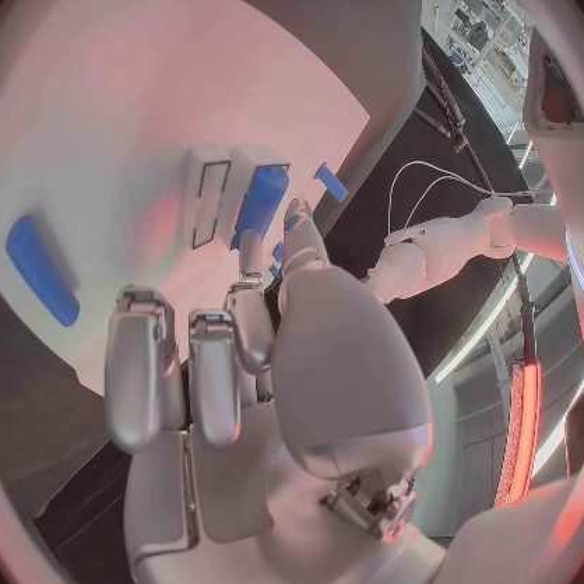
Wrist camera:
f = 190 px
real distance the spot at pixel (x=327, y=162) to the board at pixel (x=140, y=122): 22.5 cm
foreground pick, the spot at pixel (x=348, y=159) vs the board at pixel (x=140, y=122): the board at pixel (x=140, y=122)
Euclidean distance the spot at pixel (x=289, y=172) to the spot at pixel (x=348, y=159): 19.0 cm
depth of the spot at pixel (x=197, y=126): 7.2 cm
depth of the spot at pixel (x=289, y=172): 17.1 cm
